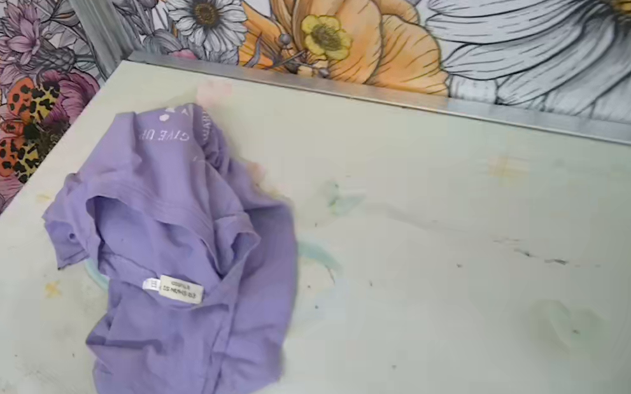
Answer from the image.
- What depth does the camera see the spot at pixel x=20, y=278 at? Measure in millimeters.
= 427
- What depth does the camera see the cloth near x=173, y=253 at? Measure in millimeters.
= 362
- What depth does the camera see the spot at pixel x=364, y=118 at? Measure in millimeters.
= 509
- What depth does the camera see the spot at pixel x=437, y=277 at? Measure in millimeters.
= 406
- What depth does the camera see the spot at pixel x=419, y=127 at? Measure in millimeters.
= 494
